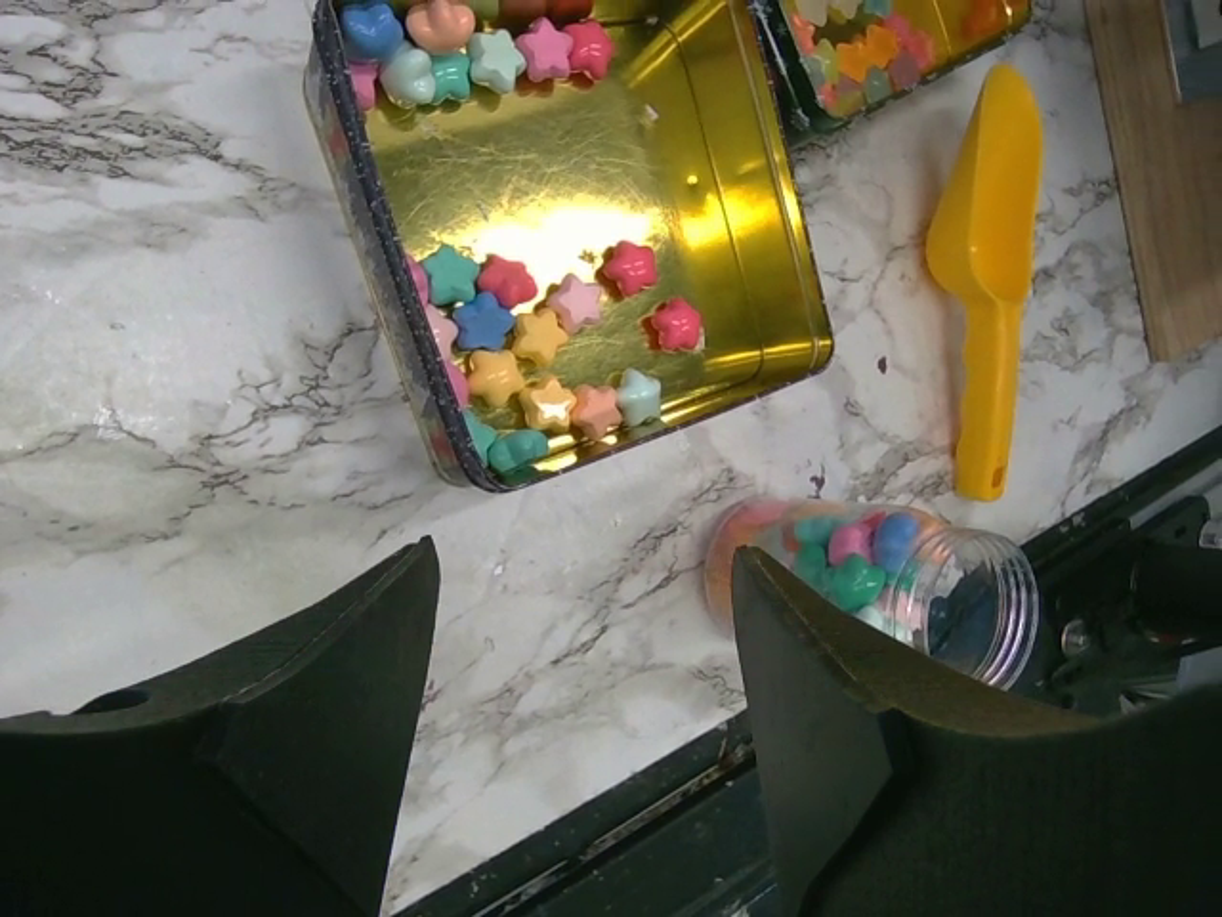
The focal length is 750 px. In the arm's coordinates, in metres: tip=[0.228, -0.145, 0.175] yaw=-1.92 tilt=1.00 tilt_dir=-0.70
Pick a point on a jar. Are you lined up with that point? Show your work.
Jar: at (944, 587)
Going straight down, the gripper lands at: (406, 528)
Gap right in the picture ~ 0.179 m
Gap up in the picture ~ -0.023 m
Picture right, in the arm's axes = (cos(yaw), sin(yaw)) = (cos(-1.92), sin(-1.92)) = (-0.342, -0.940)
Picture up, in the arm's axes = (-sin(yaw), cos(yaw)) = (0.940, -0.342)
Move = gap right * picture right + gap up * picture up = 0.179 * (-0.342, -0.940) + (-0.023) * (0.940, -0.342) = (-0.083, -0.160) m
Target = tip + move = (0.228, -0.145) + (-0.083, -0.160) = (0.145, -0.305) m
Distance to move = sqrt((-0.083)**2 + (-0.160)**2) = 0.180 m
Lined up (within 0.02 m)? 0.180 >= 0.02, so no
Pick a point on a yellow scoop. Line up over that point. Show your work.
Yellow scoop: at (978, 247)
Going straight down, the gripper lands at: (406, 528)
Gap right in the picture ~ 0.287 m
Gap up in the picture ~ 0.142 m
Picture right, in the arm's axes = (cos(yaw), sin(yaw)) = (cos(-1.92), sin(-1.92)) = (-0.342, -0.940)
Picture up, in the arm's axes = (-sin(yaw), cos(yaw)) = (0.940, -0.342)
Move = gap right * picture right + gap up * picture up = 0.287 * (-0.342, -0.940) + 0.142 * (0.940, -0.342) = (0.035, -0.318) m
Target = tip + move = (0.228, -0.145) + (0.035, -0.318) = (0.263, -0.463) m
Distance to move = sqrt(0.035**2 + (-0.318)**2) = 0.320 m
Lined up before the move (within 0.02 m)? 0.320 >= 0.02, so no
